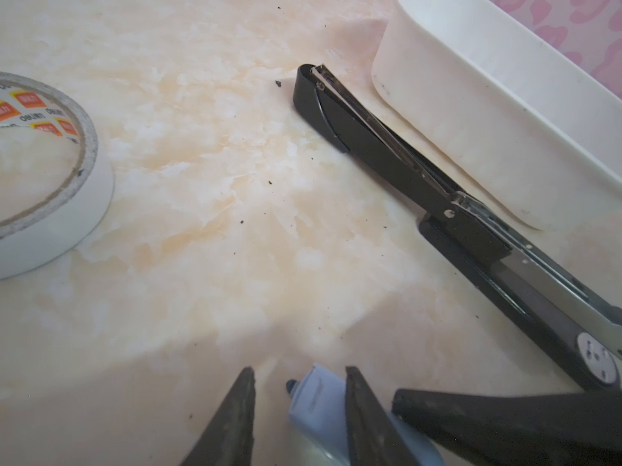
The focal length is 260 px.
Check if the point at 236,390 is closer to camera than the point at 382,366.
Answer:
Yes
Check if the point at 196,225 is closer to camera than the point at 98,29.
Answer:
Yes
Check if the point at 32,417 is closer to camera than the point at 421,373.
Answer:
Yes
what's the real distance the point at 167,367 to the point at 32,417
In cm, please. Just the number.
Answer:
4.4
